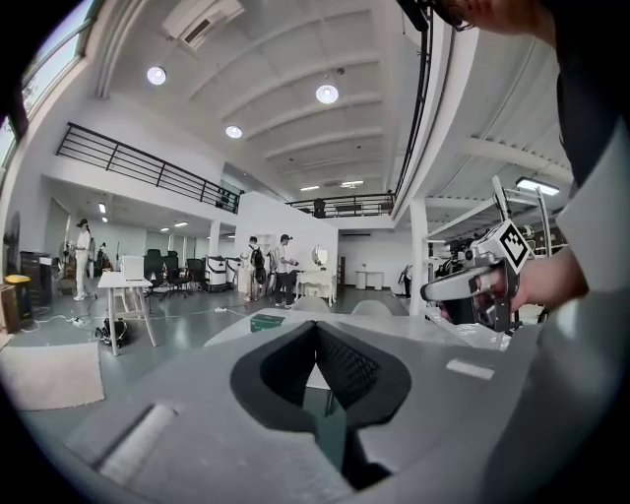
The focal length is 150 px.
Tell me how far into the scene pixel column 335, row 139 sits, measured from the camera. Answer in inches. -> 198.5
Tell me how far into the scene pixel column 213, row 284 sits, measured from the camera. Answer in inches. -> 155.5
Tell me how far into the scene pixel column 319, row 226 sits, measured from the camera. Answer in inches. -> 173.0
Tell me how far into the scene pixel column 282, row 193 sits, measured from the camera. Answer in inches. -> 286.1
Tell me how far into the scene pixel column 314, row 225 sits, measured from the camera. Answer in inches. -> 174.4
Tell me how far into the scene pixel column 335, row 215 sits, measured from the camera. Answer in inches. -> 232.5
